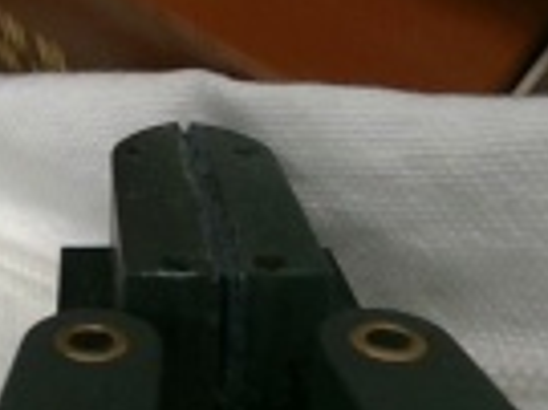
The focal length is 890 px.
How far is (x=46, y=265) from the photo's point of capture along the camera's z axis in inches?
4.38

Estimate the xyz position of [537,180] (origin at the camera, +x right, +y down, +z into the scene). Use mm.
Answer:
(23, -2, 84)

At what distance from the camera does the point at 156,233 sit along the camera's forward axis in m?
0.081

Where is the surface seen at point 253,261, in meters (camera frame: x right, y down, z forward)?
(-0.002, 0.005, 0.077)

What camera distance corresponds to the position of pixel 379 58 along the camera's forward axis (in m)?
0.094

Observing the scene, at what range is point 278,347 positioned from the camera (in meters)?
0.078

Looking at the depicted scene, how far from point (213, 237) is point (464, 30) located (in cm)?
4.9

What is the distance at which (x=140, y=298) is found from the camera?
76 mm

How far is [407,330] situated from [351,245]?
0.91 inches

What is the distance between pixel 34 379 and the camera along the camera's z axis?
0.211ft

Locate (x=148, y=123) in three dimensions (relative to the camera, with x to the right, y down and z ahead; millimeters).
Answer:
(-15, -9, 100)

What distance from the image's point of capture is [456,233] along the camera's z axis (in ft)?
0.290

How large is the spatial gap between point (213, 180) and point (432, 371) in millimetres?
30

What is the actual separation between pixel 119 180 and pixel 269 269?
0.021 metres

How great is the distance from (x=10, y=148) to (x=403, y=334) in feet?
0.203

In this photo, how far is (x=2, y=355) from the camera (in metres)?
0.103

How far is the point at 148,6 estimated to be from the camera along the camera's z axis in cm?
11.2

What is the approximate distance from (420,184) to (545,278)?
1.4 centimetres
